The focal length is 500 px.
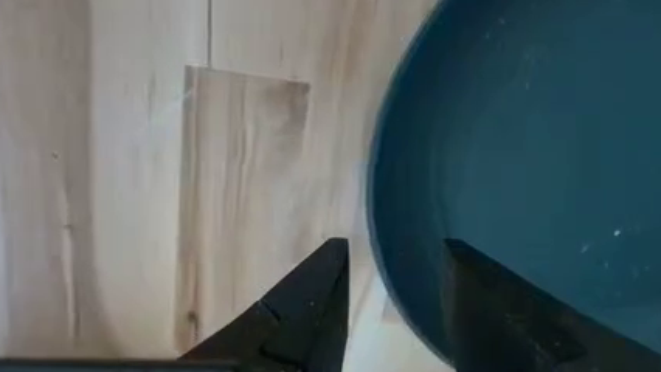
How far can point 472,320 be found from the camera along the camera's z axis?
8.4cm

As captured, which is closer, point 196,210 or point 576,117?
point 576,117

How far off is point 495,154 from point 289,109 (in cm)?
7.8

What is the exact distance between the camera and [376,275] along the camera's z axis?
211 mm

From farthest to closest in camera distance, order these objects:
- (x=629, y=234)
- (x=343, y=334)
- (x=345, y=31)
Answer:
(x=629, y=234), (x=345, y=31), (x=343, y=334)

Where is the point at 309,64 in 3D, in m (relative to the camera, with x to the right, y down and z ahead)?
(-0.007, -0.043, 0.175)

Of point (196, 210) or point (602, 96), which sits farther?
point (196, 210)

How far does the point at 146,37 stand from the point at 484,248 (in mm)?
148

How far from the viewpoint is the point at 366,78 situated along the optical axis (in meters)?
0.18

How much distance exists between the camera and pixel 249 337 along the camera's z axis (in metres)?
0.06

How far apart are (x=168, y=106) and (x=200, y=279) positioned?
74 millimetres

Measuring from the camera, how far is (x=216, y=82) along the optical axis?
0.585 ft

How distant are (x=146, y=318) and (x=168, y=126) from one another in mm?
88

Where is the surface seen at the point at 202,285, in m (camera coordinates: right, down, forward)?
(-0.053, 0.041, 0.212)

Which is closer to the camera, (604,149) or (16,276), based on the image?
(604,149)

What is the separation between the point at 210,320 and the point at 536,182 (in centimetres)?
14.6

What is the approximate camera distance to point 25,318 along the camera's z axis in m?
0.22

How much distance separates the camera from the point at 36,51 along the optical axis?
17.5cm

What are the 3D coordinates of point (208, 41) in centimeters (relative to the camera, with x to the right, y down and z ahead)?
(-4.1, -5.0, 17.3)

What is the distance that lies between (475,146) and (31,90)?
0.523ft

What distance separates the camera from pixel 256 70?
177 mm

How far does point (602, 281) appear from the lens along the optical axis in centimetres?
20.5

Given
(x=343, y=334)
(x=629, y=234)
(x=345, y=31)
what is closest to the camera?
(x=343, y=334)
